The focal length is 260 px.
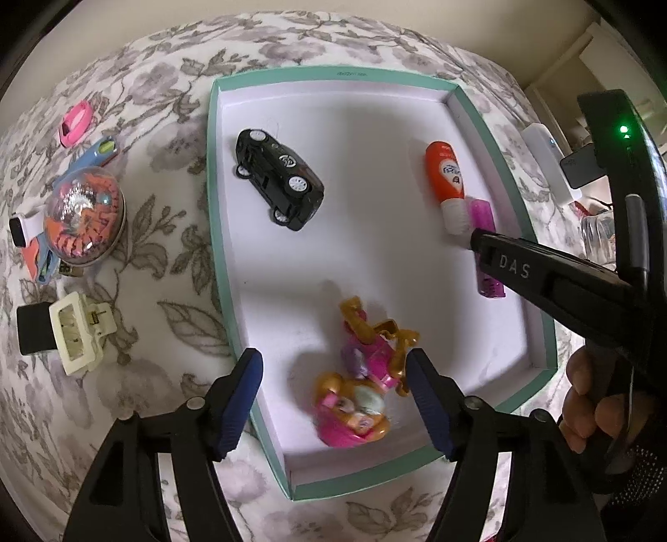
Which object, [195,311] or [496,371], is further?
[496,371]

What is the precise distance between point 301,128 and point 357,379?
178 mm

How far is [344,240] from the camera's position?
6.32 inches

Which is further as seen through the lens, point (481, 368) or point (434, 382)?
point (481, 368)

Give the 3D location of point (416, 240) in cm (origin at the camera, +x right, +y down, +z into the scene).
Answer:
(5.8, -3.2, 16.9)

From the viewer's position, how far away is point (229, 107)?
0.528ft

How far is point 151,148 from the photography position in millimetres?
149

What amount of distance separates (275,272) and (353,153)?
0.345ft

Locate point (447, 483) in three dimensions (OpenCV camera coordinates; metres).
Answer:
(0.095, 0.161, 0.148)

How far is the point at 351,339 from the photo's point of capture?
13.8 centimetres

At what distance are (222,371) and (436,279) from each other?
153mm

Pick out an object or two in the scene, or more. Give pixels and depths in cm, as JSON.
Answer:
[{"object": "teal-rimmed tray", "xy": [504, 179], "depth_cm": 17.4}, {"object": "toy dog", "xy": [363, 387], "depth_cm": 12.2}, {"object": "flowered cloth", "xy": [158, 292], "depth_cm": 13.9}]

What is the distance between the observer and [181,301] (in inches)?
5.57

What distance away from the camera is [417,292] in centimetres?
16.4

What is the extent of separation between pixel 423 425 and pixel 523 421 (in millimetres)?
106

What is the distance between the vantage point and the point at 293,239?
0.510 feet

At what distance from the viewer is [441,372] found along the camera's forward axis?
159mm

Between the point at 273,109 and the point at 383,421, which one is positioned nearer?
the point at 383,421
